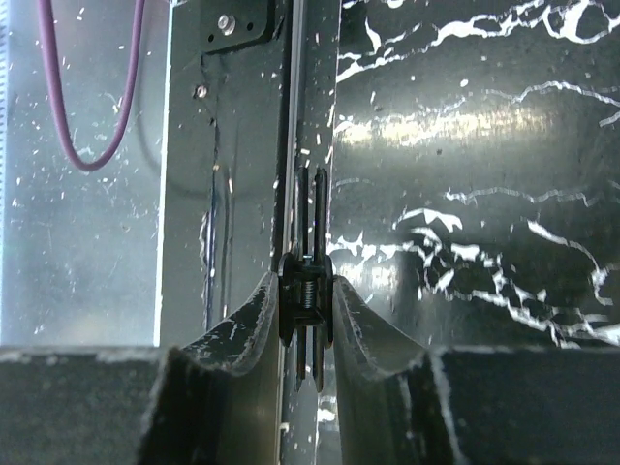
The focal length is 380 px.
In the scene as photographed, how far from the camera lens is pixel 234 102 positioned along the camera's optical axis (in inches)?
11.58

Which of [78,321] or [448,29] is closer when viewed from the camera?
[448,29]

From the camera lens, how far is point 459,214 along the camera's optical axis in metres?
0.211

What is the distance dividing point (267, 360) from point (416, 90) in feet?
0.643

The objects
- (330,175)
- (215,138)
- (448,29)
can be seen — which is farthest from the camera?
(215,138)

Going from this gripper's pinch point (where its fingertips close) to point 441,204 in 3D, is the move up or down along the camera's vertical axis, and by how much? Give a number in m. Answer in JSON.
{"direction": "up", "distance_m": 0.038}

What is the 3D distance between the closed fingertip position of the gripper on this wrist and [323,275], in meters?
0.007

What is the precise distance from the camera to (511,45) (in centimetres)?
19.8

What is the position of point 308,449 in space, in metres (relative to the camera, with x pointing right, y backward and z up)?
(-0.004, -0.265, -0.150)

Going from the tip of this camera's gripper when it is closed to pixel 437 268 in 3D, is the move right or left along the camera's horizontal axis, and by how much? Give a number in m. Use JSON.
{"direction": "right", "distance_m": 0.073}

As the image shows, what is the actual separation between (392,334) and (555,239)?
0.144m

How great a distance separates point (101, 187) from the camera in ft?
1.275

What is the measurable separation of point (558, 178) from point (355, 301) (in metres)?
0.141

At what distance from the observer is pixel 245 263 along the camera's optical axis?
29.0 cm

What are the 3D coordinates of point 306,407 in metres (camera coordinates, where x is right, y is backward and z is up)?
(-0.005, -0.267, -0.121)

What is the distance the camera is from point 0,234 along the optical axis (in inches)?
20.33

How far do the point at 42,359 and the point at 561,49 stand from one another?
236 mm

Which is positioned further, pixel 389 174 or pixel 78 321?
pixel 78 321

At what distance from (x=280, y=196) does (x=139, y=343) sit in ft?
0.675

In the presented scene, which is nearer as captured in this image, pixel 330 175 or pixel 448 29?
pixel 448 29

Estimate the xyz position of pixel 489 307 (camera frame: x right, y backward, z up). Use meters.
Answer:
(0.095, -0.203, -0.038)

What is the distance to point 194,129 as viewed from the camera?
1.034 feet

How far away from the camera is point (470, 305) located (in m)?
0.208

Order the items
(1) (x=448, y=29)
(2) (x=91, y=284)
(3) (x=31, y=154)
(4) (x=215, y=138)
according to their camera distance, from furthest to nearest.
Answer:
1. (3) (x=31, y=154)
2. (2) (x=91, y=284)
3. (4) (x=215, y=138)
4. (1) (x=448, y=29)

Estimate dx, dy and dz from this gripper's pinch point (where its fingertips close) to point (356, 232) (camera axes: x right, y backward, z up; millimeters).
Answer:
(29, -95, 22)

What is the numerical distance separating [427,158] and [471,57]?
59 millimetres

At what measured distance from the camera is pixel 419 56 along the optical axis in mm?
223
